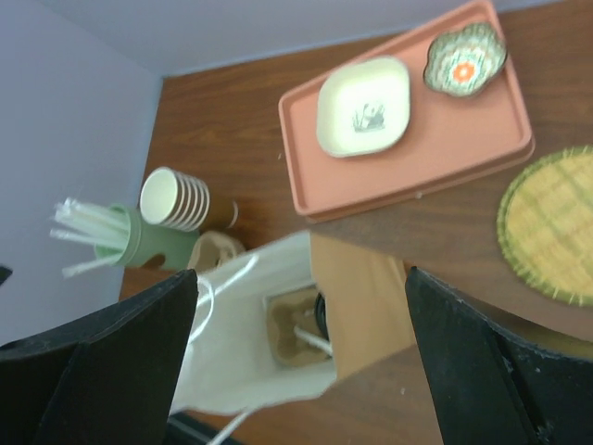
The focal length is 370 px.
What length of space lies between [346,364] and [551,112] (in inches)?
16.21

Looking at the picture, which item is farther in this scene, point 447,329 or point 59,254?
point 59,254

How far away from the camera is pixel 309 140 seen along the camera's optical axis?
61.8 cm

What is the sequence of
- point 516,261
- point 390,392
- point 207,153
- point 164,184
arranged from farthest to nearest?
point 207,153 > point 164,184 > point 390,392 > point 516,261

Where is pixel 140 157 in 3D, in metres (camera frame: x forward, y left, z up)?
(0.881, 0.397, 0.173)

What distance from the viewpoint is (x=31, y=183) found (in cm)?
69.7

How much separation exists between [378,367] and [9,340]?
0.693 m

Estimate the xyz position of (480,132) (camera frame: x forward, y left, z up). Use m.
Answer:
(0.480, -0.234, 0.127)

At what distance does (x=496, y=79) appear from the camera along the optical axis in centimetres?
47.6

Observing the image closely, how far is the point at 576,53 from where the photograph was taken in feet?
1.482

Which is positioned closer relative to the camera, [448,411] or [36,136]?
[448,411]

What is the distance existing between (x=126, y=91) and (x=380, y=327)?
0.794 metres

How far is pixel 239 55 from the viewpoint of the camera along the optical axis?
74.5 cm

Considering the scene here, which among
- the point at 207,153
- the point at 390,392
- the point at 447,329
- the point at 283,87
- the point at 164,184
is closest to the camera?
the point at 447,329

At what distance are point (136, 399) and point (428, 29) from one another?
586 millimetres

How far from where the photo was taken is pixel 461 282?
1.563 ft

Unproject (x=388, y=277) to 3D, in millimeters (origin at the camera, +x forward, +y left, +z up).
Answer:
(448, -104, -61)

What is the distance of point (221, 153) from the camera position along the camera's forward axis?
74.0cm

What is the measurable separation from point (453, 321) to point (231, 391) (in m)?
0.374

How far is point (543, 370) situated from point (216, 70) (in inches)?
33.33

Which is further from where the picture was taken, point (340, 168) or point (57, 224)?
point (57, 224)

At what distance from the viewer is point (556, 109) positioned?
453 millimetres

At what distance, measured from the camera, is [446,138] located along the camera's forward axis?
501 mm
